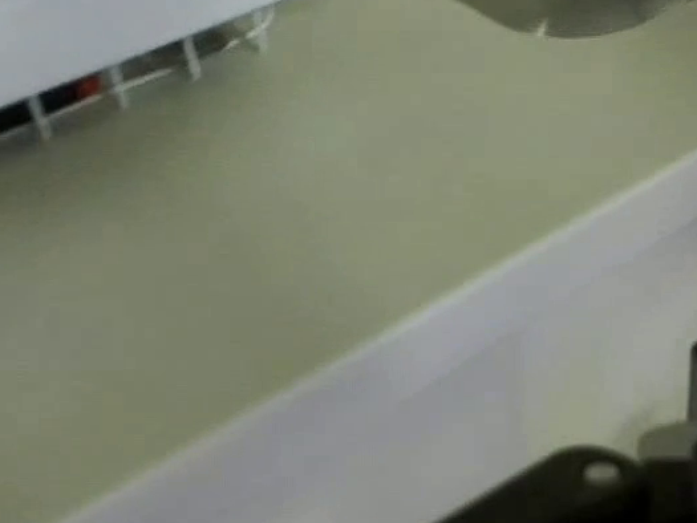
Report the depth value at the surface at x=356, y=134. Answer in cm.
44.3
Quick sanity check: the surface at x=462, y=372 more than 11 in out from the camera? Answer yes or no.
Yes
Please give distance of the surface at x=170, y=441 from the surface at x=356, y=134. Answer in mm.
170
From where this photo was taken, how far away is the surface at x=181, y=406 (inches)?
13.5
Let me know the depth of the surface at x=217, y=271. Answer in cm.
38.8
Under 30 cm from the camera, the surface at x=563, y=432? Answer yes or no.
No
